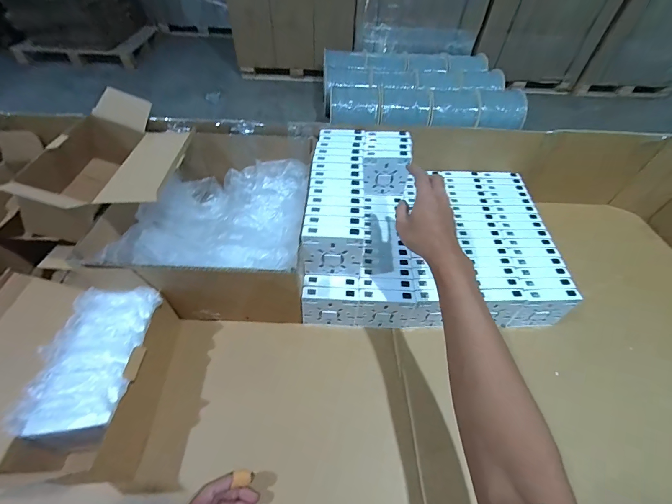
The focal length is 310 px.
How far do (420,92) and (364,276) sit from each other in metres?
2.148

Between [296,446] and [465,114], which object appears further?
[465,114]

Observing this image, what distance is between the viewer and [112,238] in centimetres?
46.6

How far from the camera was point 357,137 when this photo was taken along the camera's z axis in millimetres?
579

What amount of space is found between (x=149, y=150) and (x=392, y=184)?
44.8 centimetres

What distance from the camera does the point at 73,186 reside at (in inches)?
21.48

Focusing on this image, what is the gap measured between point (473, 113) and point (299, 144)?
1.945 meters

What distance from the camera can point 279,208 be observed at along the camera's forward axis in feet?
1.941

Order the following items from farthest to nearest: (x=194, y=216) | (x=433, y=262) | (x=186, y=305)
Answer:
(x=194, y=216), (x=186, y=305), (x=433, y=262)

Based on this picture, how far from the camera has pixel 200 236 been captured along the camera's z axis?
531mm

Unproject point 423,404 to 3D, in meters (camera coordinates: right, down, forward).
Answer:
(0.129, 0.223, 0.450)

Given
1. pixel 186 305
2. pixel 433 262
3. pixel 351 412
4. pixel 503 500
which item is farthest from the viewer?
pixel 186 305

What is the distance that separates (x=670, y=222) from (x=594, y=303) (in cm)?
34.5

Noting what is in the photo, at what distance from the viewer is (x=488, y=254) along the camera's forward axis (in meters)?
0.528

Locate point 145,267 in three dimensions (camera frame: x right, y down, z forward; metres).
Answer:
(-0.249, 0.021, 0.404)

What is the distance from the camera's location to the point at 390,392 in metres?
0.458

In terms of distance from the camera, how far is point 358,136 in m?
0.581

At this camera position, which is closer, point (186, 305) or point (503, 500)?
point (503, 500)

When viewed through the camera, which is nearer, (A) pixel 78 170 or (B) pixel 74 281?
(B) pixel 74 281

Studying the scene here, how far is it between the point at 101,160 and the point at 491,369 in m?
0.750

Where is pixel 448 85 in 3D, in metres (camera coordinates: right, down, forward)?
(0.875, -1.298, 2.388)

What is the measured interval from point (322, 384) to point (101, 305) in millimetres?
318

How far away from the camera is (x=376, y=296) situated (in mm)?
468
